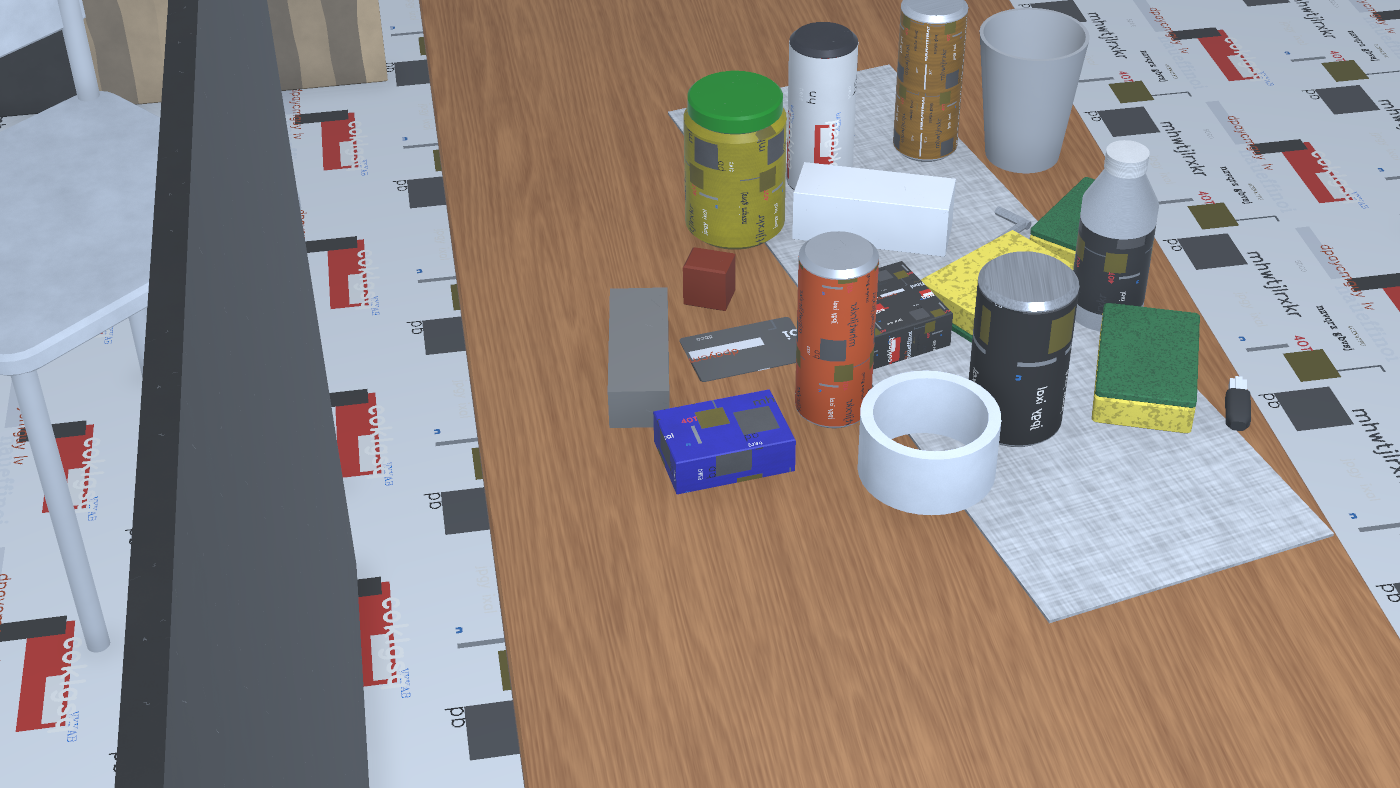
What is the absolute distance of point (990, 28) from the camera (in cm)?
164.1

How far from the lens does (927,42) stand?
1601 mm

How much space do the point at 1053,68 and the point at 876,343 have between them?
0.303 metres

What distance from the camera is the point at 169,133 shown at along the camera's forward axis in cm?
124.1

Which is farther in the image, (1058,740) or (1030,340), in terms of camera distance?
(1030,340)

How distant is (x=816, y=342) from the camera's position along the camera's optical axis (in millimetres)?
1366

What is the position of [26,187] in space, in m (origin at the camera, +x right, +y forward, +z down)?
(-0.816, 2.470, -0.250)

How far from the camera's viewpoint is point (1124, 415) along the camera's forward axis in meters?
1.400

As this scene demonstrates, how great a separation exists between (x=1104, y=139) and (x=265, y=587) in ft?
7.584

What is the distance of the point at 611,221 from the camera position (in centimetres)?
161.5

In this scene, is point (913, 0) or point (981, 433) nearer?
point (981, 433)

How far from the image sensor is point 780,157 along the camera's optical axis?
1.543 metres

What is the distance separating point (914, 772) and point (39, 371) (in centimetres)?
208.1

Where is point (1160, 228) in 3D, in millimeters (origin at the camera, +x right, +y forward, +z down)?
(721, 3192, -259)

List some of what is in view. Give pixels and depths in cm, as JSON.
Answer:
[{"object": "block", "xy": [875, 207], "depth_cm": 155.4}]

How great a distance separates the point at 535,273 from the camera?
1.561 m

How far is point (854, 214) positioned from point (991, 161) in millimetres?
175

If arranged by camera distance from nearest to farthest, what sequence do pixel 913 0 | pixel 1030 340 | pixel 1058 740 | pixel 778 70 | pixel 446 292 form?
pixel 1058 740 → pixel 1030 340 → pixel 913 0 → pixel 778 70 → pixel 446 292
